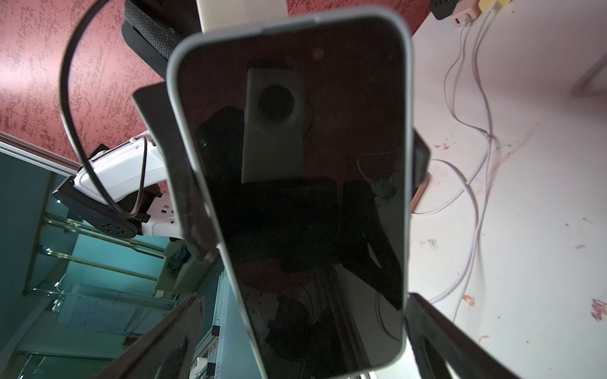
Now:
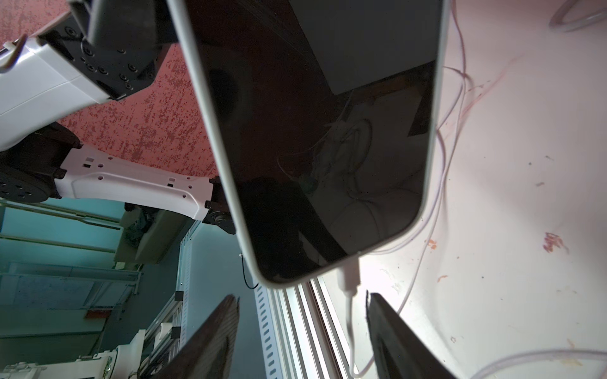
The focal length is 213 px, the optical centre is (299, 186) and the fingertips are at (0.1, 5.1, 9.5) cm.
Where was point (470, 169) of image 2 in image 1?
[503, 226]
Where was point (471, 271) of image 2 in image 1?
[514, 334]
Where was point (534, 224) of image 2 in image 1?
[580, 289]
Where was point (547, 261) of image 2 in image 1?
[596, 330]
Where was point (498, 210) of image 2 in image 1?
[537, 270]
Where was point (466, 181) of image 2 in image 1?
[501, 238]
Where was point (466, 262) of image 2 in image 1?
[508, 324]
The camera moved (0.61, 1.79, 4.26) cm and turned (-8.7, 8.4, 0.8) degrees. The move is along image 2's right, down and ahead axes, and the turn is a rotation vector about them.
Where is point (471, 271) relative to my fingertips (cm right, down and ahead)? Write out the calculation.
Match in image 1: (514, 334)
Lens distortion: small
Corrected for the turn = (514, 334) rotated by (8.7, -8.4, -0.8) degrees = (447, 275)
Disparity in x = 447 - 471 = -24 px
Pixels from centre = 447 - 299 = 148 px
Depth = (focal length * move right - pixels from centre * move ahead) / disparity = (213 * 0.61 - 148 * 4.26) / (-24) = (129.93 - 630.48) / (-24) = -500.55 / (-24) = 20.9 cm
Right of the camera ~ 17.0 cm
Down from the camera ~ 7.8 cm
Offset = (right, down, depth) - fingertips = (17.0, 7.8, 20.9) - (0.1, 5.1, 9.5) = (16.9, 2.7, 11.4) cm
Between the fingers? no
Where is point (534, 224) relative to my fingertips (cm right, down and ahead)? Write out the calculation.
Match in image 1: (580, 289)
Lens distortion: small
Corrected for the turn = (580, 289) rotated by (8.7, -8.4, -0.8) degrees = (498, 237)
Disparity in x = 498 - 534 = -36 px
Pixels from centre = 498 - 299 = 199 px
Depth = (focal length * move right - pixels from centre * move ahead) / disparity = (213 * 0.61 - 199 * 4.26) / (-36) = (129.93 - 847.74) / (-36) = -717.81 / (-36) = 19.9 cm
Right of the camera ~ 22.1 cm
Down from the camera ~ 3.4 cm
Offset = (right, down, depth) - fingertips = (22.1, 3.4, 19.9) - (0.1, 5.1, 9.5) = (22.0, -1.7, 10.4) cm
Between the fingers? no
